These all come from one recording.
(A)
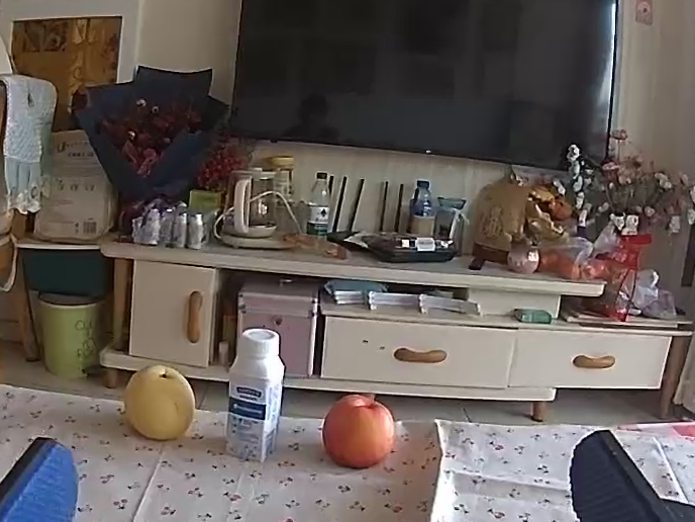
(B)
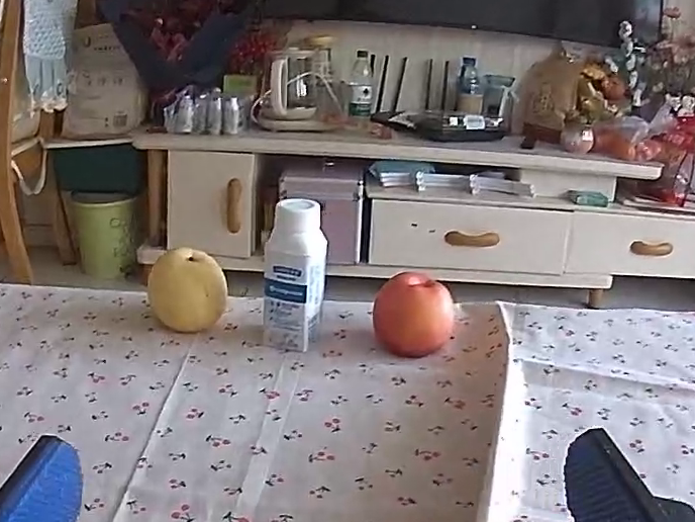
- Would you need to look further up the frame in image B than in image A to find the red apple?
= yes
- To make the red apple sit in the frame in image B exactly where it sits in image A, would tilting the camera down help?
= no
